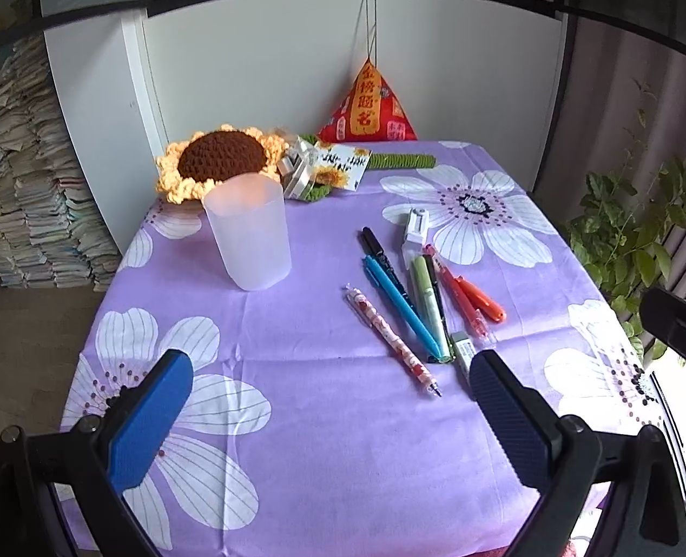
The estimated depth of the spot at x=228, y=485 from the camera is 0.20 metres.
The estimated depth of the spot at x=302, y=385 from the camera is 0.26 metres.
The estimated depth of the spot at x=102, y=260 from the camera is 0.94 metres.
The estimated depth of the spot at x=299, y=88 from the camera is 0.65 metres.
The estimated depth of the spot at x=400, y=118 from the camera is 0.59 metres.
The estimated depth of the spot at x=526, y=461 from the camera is 0.07 metres.
